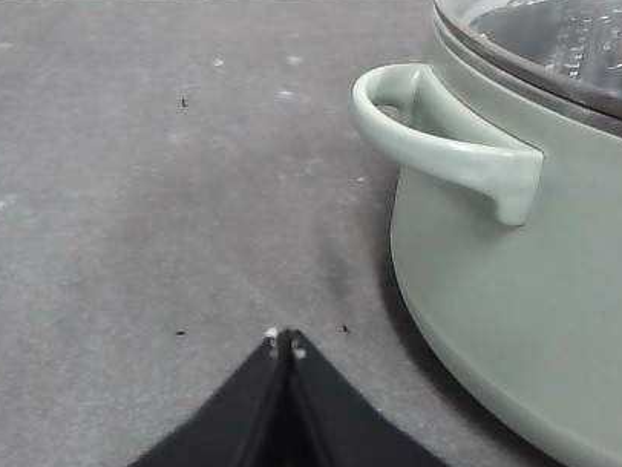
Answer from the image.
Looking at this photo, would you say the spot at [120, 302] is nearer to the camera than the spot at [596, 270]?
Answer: No
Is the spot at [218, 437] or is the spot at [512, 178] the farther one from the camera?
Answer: The spot at [512, 178] is the farther one.
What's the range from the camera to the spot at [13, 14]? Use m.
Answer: 0.659m from the camera.
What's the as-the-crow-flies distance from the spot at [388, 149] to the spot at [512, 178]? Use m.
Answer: It's about 0.037m.
